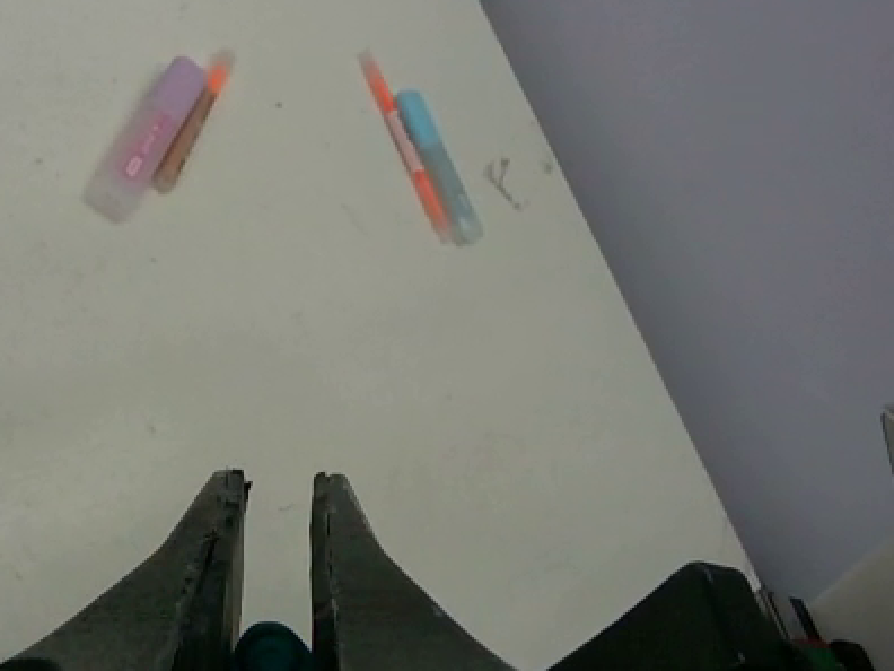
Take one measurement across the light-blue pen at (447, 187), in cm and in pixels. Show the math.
Physical size ~ 12.0 cm
Edges: (406, 90), (471, 242)
Apparent size = sqrt((471 - 406)**2 + (242 - 90)**2) = 165 px
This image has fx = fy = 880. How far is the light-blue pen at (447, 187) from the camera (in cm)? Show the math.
Depth = focal length * physical size / apparent size = 880 * 12.0 / 165 = 64.0 cm
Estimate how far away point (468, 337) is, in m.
0.592
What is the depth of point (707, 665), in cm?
14.2
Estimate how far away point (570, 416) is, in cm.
62.8
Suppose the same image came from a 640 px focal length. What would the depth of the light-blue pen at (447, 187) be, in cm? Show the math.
Depth = focal length * physical size / apparent size = 640 * 12.0 / 165 = 46.5 cm
